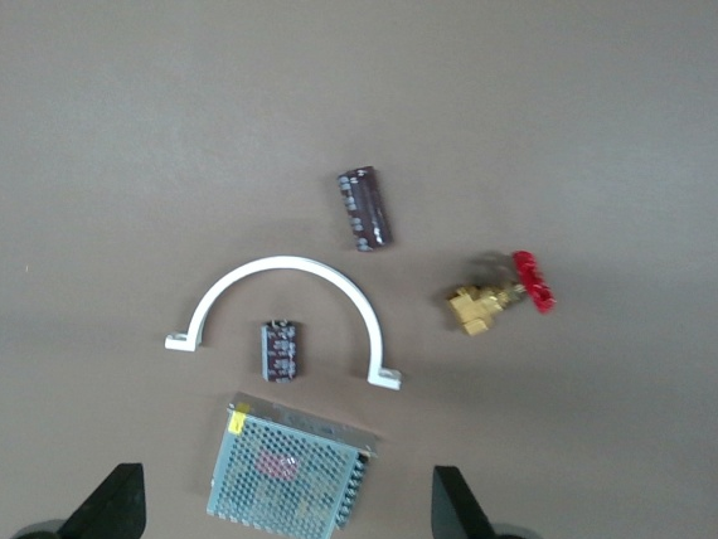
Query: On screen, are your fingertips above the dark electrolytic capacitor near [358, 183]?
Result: no
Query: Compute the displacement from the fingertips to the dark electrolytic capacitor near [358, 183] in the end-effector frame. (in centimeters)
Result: right: 4.0, up: 13.8, forward: 21.8
